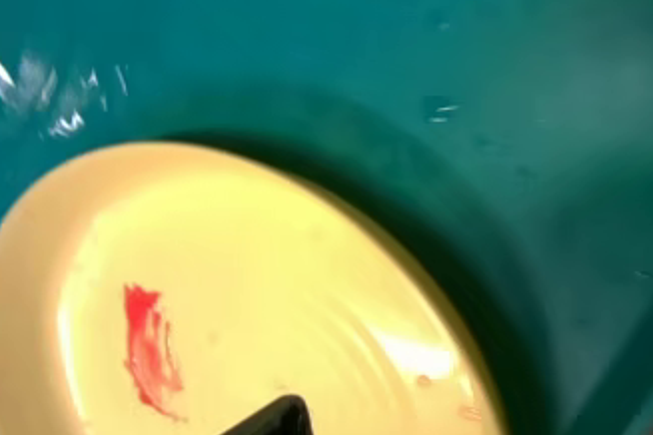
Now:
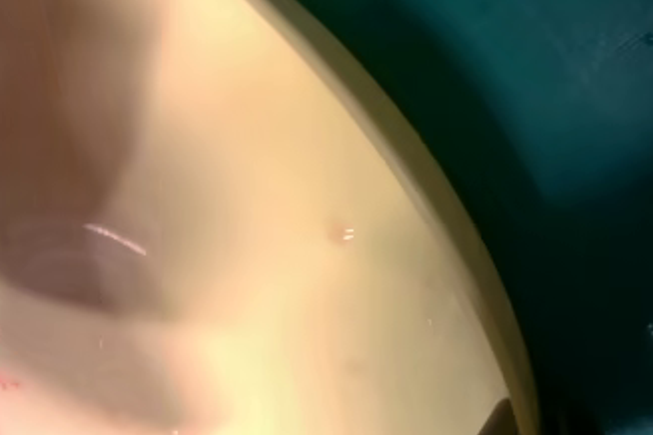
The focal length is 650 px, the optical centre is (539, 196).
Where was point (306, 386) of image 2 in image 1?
[177, 208]
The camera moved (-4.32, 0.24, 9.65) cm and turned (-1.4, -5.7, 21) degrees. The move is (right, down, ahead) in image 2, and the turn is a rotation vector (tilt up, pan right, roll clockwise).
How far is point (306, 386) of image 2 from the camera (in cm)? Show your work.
Match in image 1: (177, 208)
Lens distortion: small
Without the rotation = (177, 208) rotated by (1.4, 5.7, -21) degrees = (281, 304)
Parallax in y = 304 - 386 = -82 px
Pixels from centre = 304 - 196 = 108 px
Depth = (focal length · move down - pixels from centre · move ahead) / parallax = (650 · 0.24 - 108 · 9.65) / (-82) = (156 - 1042.2) / (-82) = -886.2 / (-82) = 10.8 cm
